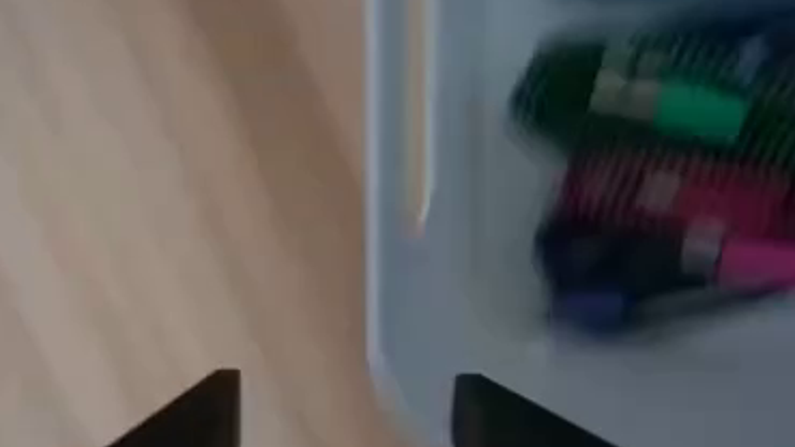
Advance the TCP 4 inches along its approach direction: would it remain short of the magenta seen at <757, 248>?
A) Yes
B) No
B)
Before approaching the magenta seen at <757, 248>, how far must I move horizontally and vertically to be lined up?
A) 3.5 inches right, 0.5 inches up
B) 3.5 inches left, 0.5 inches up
A)
